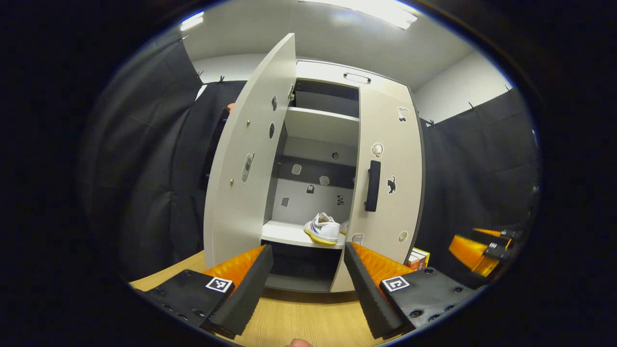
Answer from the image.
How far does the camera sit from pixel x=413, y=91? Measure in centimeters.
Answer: 155.5
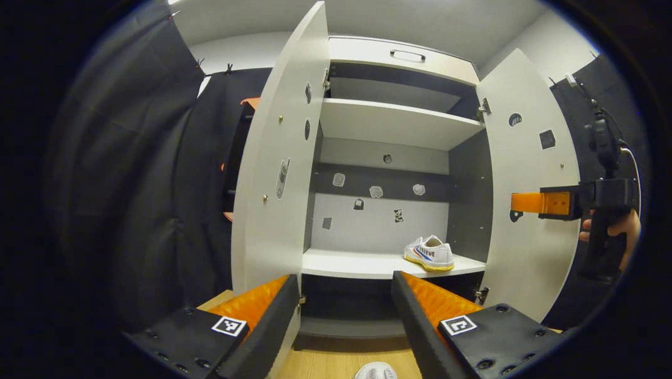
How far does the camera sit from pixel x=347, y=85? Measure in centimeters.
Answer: 58.0
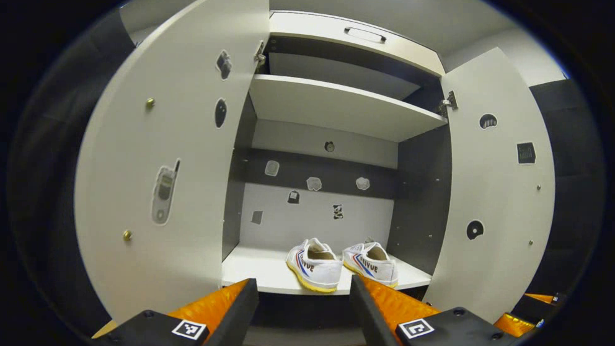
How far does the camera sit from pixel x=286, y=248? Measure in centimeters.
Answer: 52.4
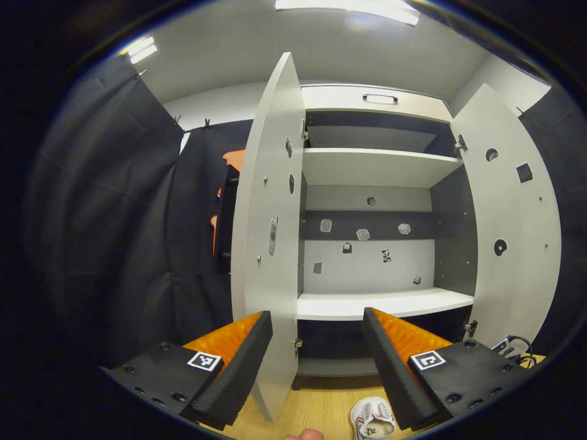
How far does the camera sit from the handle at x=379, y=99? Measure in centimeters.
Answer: 46.8
